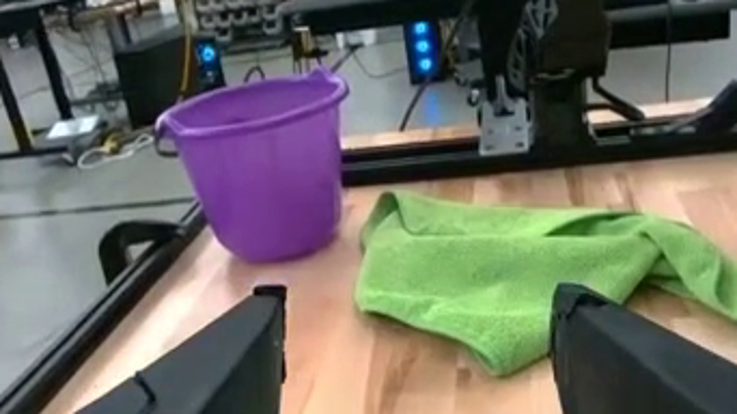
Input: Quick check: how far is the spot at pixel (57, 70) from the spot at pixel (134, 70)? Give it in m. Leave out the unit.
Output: 0.44
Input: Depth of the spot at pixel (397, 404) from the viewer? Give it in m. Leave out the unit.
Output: 0.41
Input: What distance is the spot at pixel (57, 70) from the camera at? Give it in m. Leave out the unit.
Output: 4.11
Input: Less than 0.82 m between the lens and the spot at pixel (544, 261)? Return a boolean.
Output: true
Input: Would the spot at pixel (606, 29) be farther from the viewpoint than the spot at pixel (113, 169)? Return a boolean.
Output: false
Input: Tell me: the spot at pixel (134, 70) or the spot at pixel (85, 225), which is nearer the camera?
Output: spot at pixel (85, 225)
